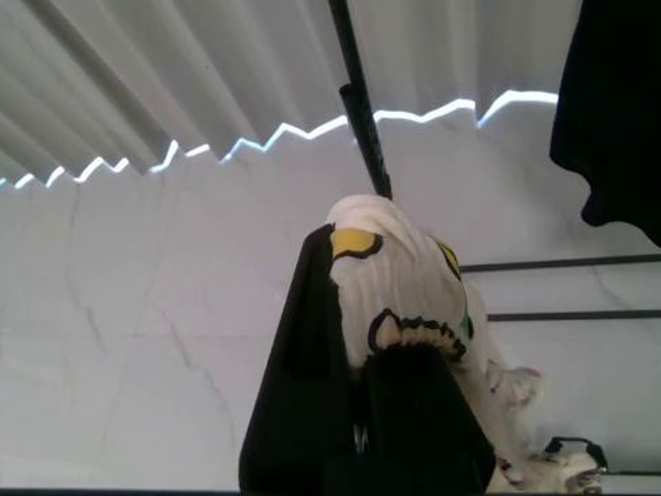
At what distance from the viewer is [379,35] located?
3.856ft

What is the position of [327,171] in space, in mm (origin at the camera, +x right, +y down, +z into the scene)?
(-16, -252, 1487)

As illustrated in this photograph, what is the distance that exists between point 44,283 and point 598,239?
180.6cm

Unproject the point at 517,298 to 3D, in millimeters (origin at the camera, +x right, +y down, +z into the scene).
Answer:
(462, 126, 1154)

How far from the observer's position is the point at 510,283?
117.6cm

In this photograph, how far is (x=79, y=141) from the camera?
1.639 meters

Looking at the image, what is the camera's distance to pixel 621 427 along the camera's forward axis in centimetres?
97.4

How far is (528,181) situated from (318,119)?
64.9cm

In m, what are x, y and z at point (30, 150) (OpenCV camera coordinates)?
(-1.197, -0.389, 1.699)

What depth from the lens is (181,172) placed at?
1.656 m

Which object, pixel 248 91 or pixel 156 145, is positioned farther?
pixel 156 145

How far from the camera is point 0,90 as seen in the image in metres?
1.429

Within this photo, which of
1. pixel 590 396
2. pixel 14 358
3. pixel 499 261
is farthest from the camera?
pixel 14 358

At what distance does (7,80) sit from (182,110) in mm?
574

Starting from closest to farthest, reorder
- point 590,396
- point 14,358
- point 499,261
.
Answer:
point 590,396 < point 499,261 < point 14,358

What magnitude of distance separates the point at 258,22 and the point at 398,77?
0.420 meters

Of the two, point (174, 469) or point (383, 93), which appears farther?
point (383, 93)

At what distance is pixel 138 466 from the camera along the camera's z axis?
1.192m

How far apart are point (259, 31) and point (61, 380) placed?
48.67 inches

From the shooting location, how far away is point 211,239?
149.6cm

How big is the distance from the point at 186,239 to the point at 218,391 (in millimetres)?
549

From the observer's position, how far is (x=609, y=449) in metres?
0.960

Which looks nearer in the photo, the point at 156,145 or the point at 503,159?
the point at 503,159
